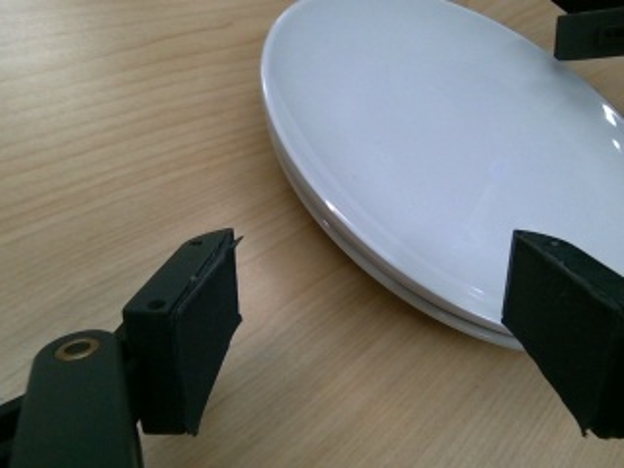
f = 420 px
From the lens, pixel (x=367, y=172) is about 0.167m away.
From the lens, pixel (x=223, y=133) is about 0.177m away.
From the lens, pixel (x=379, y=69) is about 0.202m away.
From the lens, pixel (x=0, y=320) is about 0.117m away.
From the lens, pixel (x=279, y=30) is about 0.173m away.
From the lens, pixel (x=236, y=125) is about 0.181m away.
